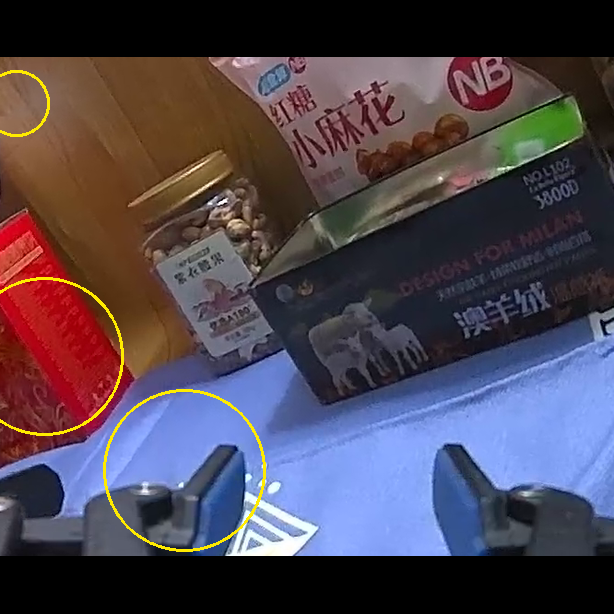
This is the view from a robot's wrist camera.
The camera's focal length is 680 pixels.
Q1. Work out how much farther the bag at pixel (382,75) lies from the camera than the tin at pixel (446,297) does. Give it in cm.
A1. Approx. 9.1 centimetres

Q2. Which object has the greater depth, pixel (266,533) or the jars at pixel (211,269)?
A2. The jars at pixel (211,269)

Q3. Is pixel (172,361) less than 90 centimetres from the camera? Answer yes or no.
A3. Yes

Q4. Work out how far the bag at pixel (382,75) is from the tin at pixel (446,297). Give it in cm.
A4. Approx. 17.3 centimetres

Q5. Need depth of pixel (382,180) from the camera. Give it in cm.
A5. Approx. 44.9 centimetres

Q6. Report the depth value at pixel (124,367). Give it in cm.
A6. Approx. 63.8 centimetres

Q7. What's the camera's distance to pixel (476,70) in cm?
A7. Approx. 40.7 centimetres

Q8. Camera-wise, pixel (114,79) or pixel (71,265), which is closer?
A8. Pixel (114,79)

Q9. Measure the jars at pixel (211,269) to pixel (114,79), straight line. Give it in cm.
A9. Approx. 19.5 centimetres

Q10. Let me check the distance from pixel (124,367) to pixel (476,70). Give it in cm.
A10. Approx. 41.8 centimetres

